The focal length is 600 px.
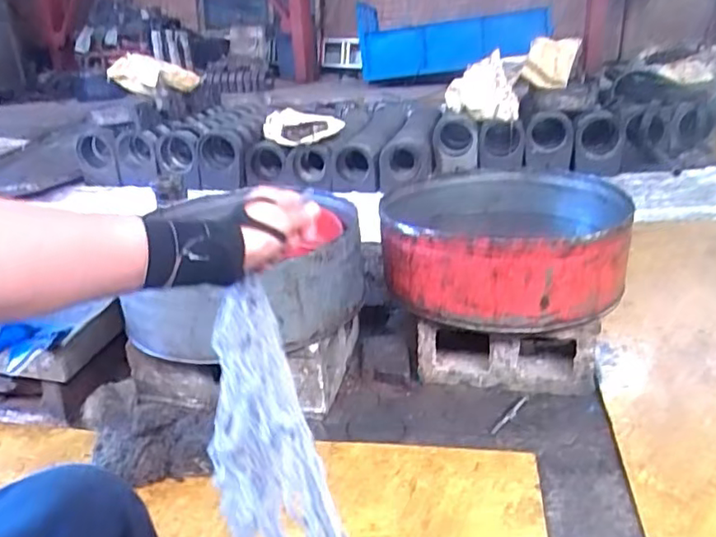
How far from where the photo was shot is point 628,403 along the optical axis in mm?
1228

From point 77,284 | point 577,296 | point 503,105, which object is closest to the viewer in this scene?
point 77,284

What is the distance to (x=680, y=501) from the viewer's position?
100.1 cm

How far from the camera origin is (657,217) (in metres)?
2.19

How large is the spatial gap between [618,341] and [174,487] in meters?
1.05

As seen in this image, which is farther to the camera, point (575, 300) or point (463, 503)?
point (575, 300)

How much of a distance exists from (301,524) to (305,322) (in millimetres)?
737

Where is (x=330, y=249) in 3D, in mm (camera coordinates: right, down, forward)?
(-54, -39, 1194)

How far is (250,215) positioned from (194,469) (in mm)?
804

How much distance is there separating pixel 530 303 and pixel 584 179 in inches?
17.29

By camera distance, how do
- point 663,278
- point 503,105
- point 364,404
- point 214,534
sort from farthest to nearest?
1. point 503,105
2. point 663,278
3. point 364,404
4. point 214,534

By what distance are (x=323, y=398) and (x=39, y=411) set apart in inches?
25.67

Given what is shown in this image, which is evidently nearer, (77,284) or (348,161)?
(77,284)

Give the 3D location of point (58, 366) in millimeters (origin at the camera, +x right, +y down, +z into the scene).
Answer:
(-623, 204, 1245)

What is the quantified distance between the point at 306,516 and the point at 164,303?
2.551ft

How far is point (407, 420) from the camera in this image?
1265mm

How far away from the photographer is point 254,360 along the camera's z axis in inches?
20.83

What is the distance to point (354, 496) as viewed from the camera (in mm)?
1069

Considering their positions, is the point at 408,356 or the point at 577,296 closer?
the point at 577,296

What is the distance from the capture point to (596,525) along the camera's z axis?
97.9 centimetres

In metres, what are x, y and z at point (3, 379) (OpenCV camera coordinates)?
(-0.777, 0.243, 1.315)

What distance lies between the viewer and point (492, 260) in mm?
1136

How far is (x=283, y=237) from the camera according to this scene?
20.70 inches
